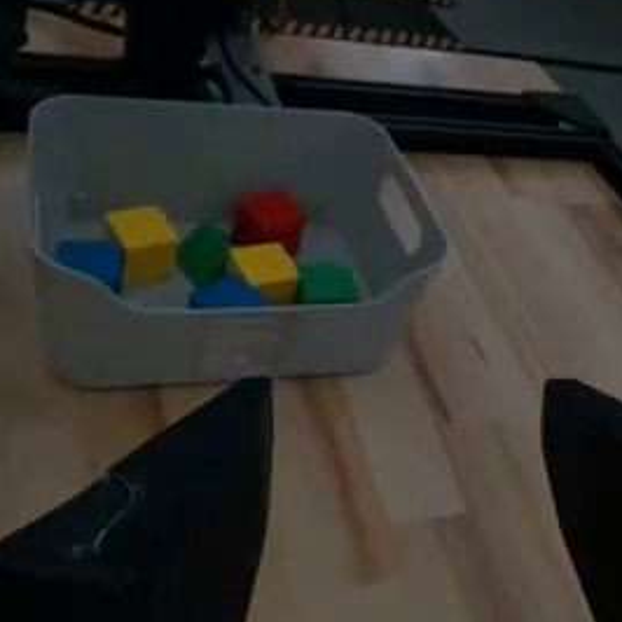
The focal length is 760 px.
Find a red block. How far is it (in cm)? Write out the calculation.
Position in the image: (270, 213)
Edge pixels: (234, 214), (303, 226)
Size in pixels = sqrt((303 - 234)**2 + (226 - 214)**2) = 70 px
Actual size ~ 4.0 cm
Depth = focal length * actual size / size in pixels = 760 * 4.0 / 70 = 43.4 cm
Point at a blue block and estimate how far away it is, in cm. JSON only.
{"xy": [104, 253], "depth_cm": 38.5}
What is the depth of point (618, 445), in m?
0.083
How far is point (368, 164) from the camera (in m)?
0.445
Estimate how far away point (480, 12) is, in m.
3.241
